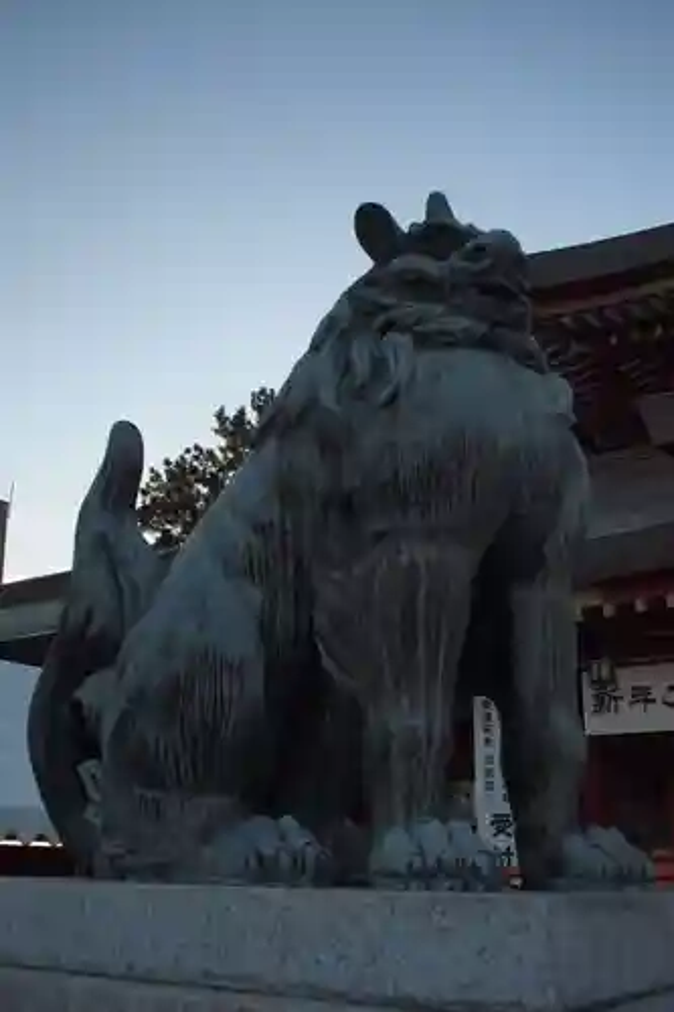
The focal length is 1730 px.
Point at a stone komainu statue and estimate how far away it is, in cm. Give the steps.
Pixel: (339, 602)
Edge pixels: (162, 875), (521, 249)
Apparent size = √((521 − 162)² + (875 − 249)²) = 722 px
True size ≈ 172.0 cm
Distance from the camera = focal length × true size ÷ apparent size = 1730 × 172.0 ÷ 722 = 412.1 cm
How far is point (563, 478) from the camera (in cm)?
413.3
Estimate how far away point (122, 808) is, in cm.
420.6
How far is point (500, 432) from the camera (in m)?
4.03
